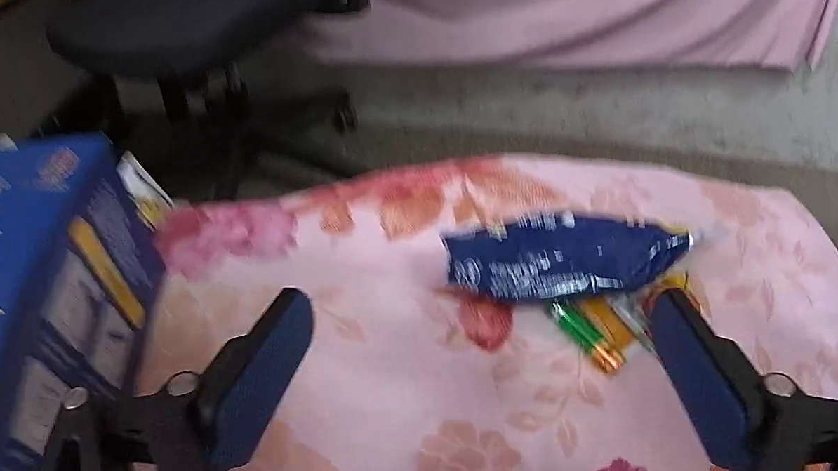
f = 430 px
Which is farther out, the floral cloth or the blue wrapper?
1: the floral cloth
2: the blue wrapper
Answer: 2
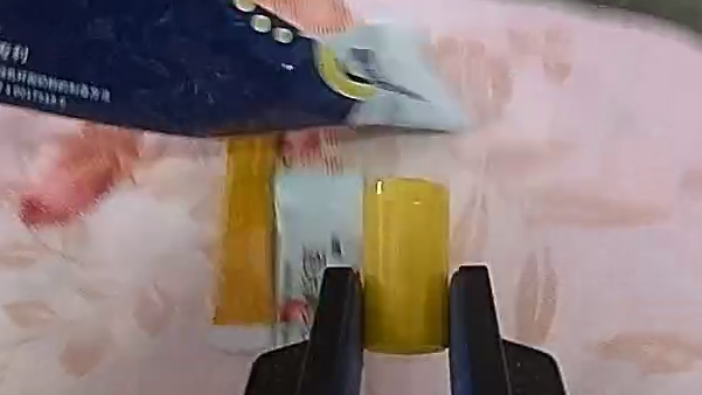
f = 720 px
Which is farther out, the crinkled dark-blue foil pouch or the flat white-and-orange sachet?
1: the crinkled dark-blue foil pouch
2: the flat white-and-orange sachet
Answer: 2
